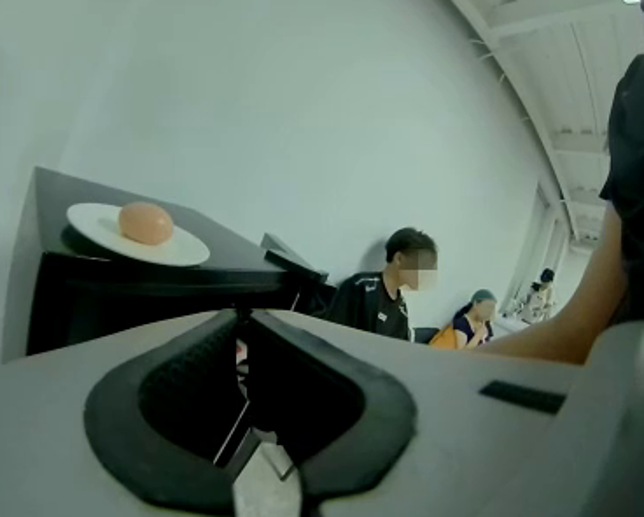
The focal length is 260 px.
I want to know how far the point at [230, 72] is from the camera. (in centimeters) 72.2 cm, roughly.
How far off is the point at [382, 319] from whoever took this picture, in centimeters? The camera is 134.1 cm from the point at [382, 319].
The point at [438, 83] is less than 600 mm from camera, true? No.
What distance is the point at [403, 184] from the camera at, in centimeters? Depth: 138.6 cm.
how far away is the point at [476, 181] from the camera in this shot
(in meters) I'd estimate 1.842 m.
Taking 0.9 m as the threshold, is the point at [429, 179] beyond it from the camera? Yes.
